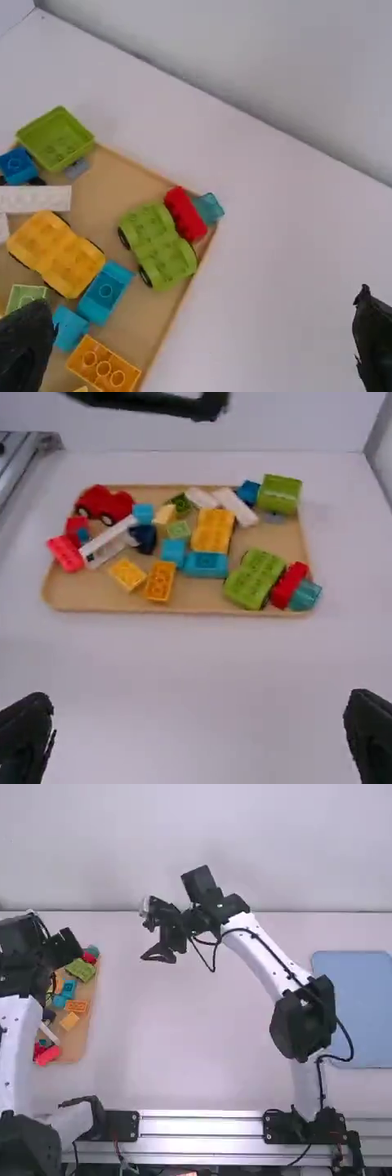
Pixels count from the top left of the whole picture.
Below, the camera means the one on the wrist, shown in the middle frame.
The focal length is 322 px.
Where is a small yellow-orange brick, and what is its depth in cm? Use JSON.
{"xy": [128, 574], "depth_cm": 44.5}
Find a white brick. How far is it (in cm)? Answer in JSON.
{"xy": [110, 542], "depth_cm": 47.2}
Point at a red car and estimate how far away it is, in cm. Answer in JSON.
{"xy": [103, 504], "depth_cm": 52.3}
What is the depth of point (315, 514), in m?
0.554
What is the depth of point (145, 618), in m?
0.431
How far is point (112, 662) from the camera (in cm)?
39.6
